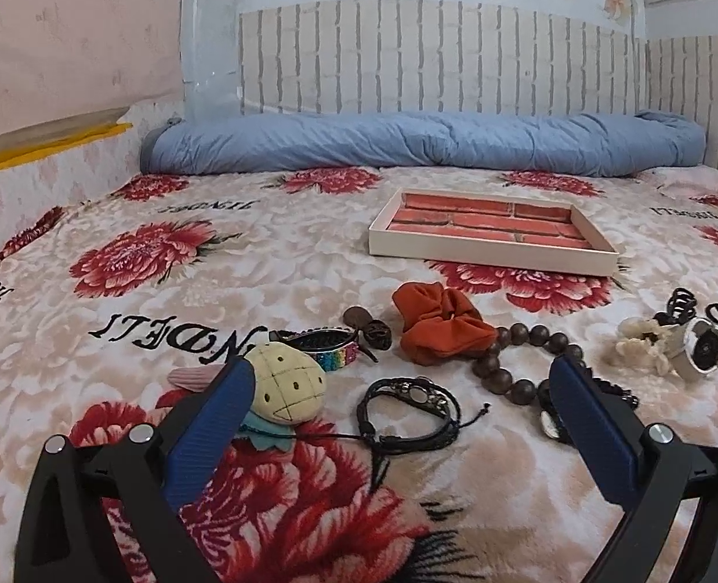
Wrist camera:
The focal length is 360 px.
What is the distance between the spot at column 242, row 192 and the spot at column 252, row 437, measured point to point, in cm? 72 cm
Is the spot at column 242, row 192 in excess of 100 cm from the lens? No
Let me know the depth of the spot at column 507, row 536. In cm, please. 14 cm
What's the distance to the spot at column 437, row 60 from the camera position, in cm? 116 cm
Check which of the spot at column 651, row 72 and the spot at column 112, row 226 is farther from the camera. The spot at column 651, row 72
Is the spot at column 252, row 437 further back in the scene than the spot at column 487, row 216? No
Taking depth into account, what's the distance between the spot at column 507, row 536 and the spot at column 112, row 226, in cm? 83 cm
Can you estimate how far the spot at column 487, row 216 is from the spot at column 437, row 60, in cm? 95 cm
